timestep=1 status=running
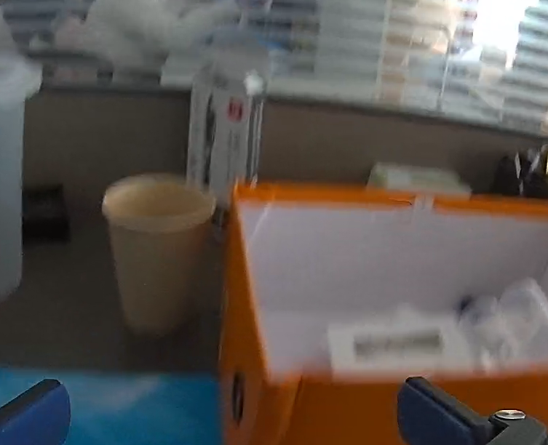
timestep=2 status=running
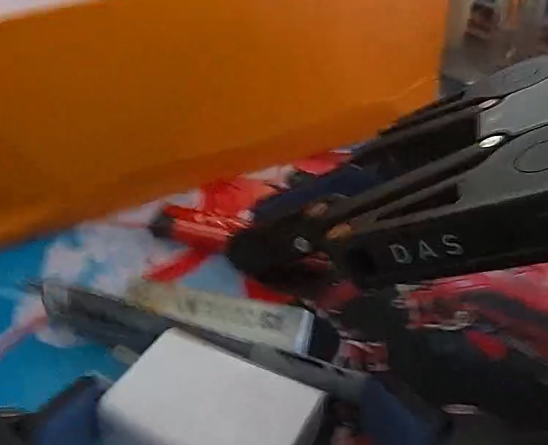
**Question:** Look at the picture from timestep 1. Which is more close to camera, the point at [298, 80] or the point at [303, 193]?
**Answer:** The point at [303, 193].

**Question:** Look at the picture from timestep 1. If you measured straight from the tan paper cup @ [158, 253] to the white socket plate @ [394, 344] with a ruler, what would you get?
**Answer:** ~6.3 inches.

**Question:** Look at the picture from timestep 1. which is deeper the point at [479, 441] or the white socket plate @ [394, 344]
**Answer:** The white socket plate @ [394, 344].

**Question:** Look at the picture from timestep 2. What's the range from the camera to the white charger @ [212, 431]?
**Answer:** ~4.8 inches.

